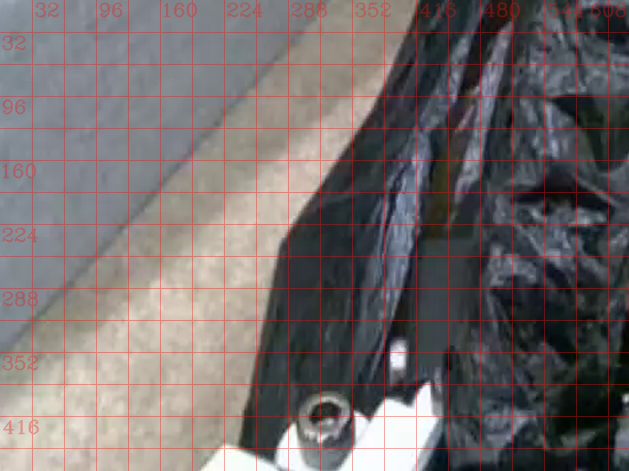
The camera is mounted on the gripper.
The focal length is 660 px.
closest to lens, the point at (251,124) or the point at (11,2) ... point at (11,2)
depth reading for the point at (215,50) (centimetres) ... 50.9
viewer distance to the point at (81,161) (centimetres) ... 44.7
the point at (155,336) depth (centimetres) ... 46.9
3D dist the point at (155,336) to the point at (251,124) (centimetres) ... 15.8
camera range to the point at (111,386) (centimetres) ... 45.4
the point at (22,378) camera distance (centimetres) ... 45.9
